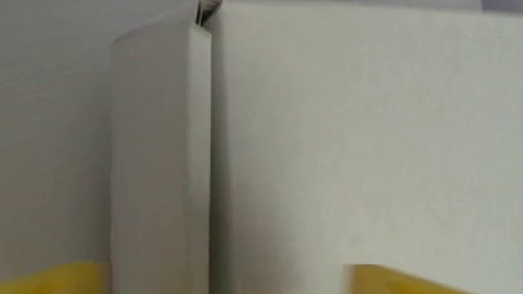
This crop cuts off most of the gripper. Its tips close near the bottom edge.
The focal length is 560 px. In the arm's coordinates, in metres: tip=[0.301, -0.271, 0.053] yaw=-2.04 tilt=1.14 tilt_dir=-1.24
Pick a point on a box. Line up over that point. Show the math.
Box: pixel (300, 140)
Going straight down, the gripper lands at: (224, 288)
Gap right in the image ≈ 0.008 m
Gap up in the image ≈ 0.026 m
Image right, in the arm's axes = (cos(yaw), sin(yaw)) = (cos(-2.04), sin(-2.04)) = (-0.452, -0.892)
Image up, in the arm's axes = (-sin(yaw), cos(yaw)) = (0.892, -0.452)
Move = gap right × image right + gap up × image up = 0.008 × (-0.452, -0.892) + 0.026 × (0.892, -0.452) = (0.020, -0.019) m
Goal = tip + move = (0.301, -0.271) + (0.020, -0.019) = (0.321, -0.290) m
Length of the move = √(0.020² + (-0.019)²) = 0.028 m
Already lined up (within 0.02 m)? 0.028 ≥ 0.02, so no
